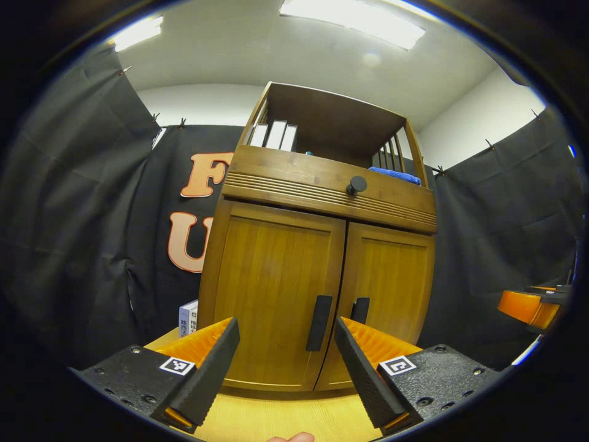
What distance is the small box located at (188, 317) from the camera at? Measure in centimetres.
46.6
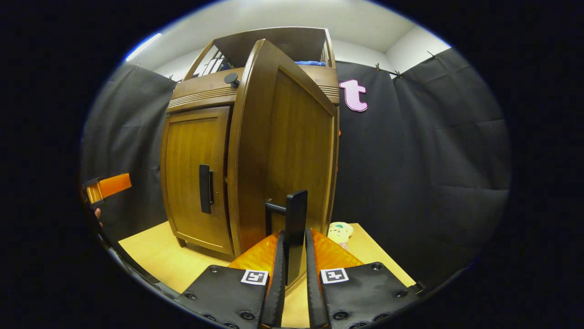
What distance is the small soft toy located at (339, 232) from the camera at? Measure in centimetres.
60.2
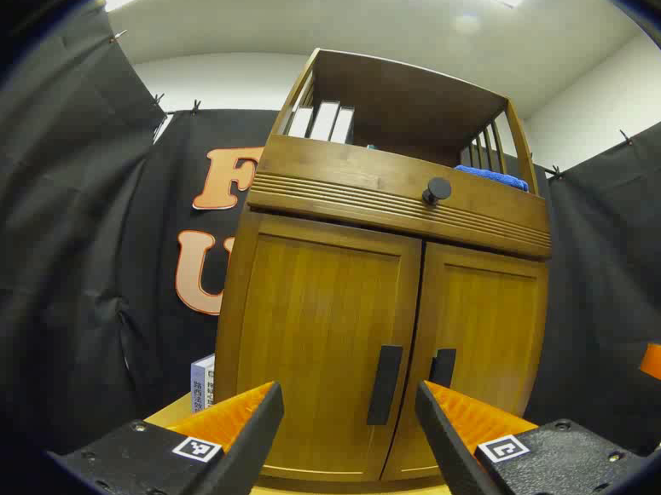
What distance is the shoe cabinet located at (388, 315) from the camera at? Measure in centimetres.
36.8
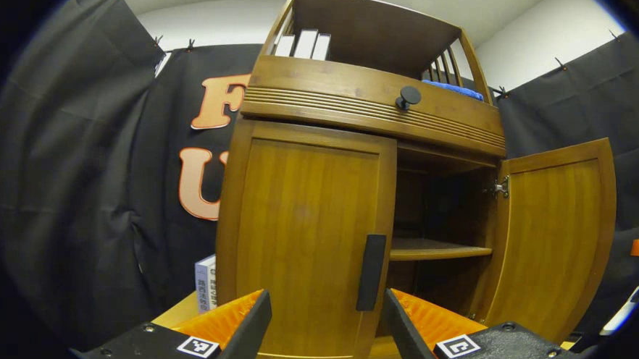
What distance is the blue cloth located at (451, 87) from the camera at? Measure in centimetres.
43.3
